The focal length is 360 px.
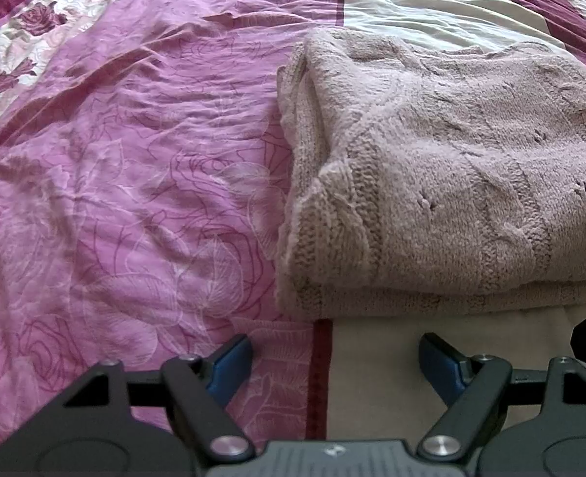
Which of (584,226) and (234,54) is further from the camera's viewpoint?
(234,54)

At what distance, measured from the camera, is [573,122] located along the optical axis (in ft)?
0.489

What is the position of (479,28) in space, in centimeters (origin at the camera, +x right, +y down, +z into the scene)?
(21.3, -25.5, 33.8)

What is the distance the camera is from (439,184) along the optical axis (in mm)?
130

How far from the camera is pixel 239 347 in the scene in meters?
0.130

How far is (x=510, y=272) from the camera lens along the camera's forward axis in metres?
0.119

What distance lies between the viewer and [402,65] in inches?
8.37

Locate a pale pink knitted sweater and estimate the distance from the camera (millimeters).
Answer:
(476, 181), 132 millimeters

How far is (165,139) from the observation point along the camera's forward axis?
0.810 feet

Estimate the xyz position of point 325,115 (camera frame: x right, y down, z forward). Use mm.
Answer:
(13, -53, 150)

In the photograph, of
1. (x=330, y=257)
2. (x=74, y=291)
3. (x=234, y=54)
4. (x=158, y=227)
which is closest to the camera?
(x=330, y=257)

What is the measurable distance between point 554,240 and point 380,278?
0.241 feet

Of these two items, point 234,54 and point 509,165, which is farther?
point 234,54

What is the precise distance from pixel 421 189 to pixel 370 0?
390 millimetres

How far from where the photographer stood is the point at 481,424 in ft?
0.196

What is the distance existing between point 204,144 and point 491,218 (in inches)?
7.45

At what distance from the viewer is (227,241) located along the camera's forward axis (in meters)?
0.191

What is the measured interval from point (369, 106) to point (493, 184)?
0.200 feet
